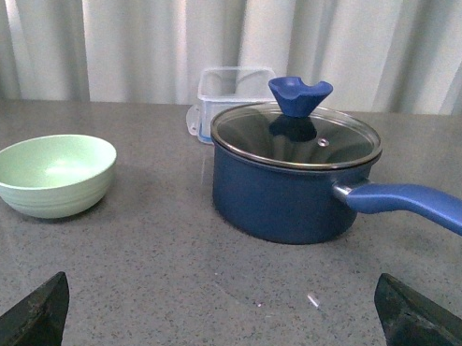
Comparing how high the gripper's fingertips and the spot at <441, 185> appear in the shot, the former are lower.
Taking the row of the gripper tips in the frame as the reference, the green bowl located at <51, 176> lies above it.
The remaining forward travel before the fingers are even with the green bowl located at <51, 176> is 0.332 m.
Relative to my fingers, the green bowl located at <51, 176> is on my left.
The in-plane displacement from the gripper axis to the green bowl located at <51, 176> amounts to 0.172 m to the left and 0.134 m down.
